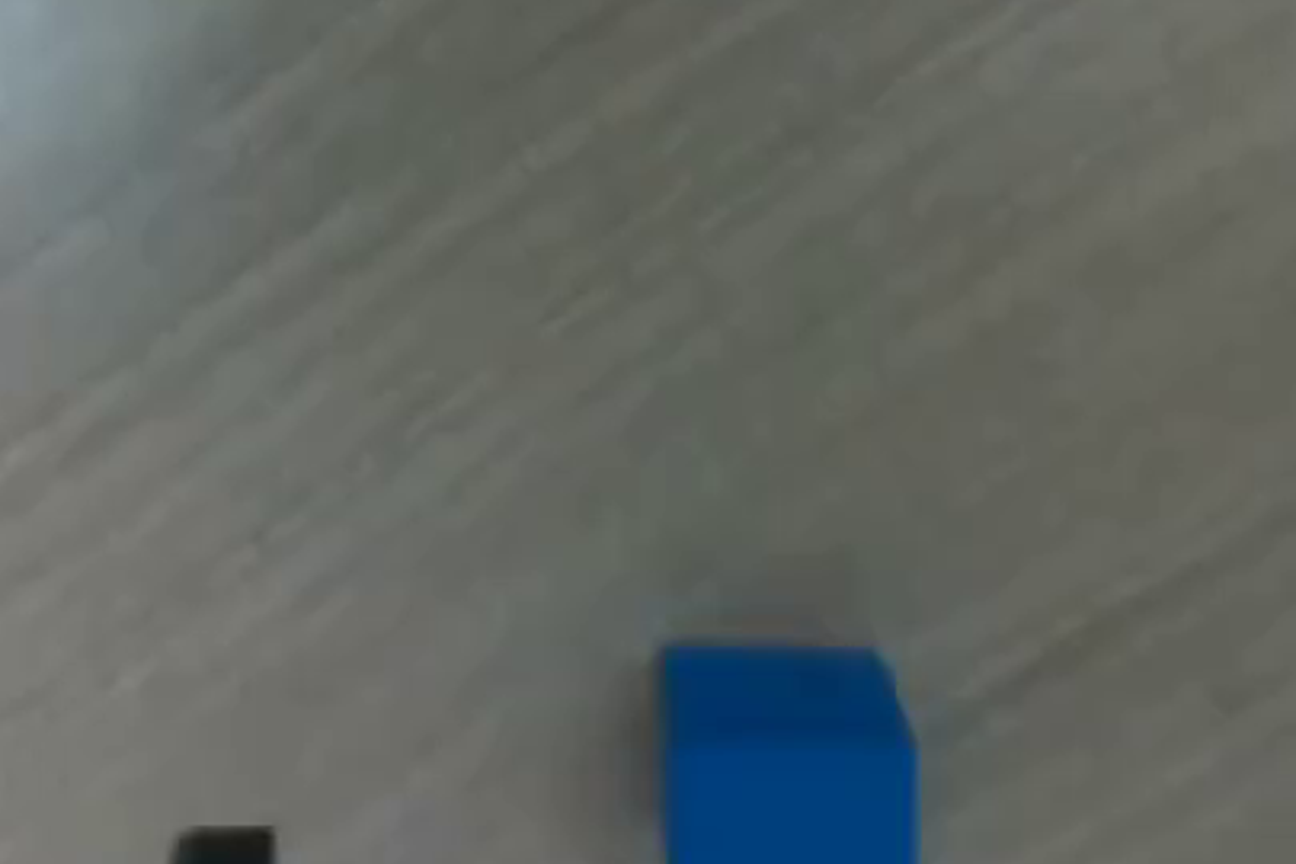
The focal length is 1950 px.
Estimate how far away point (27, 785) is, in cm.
24.1
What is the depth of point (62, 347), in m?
0.23
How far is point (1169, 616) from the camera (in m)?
0.23
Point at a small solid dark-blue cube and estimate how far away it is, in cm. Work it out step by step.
Position in the image: (788, 744)
Edges: (667, 800), (916, 800)
Apparent size = 916 − 667 = 249 px
Actual size ≈ 2.6 cm
Depth = focal length × actual size / apparent size = 1950 × 2.6 / 249 = 20.4 cm
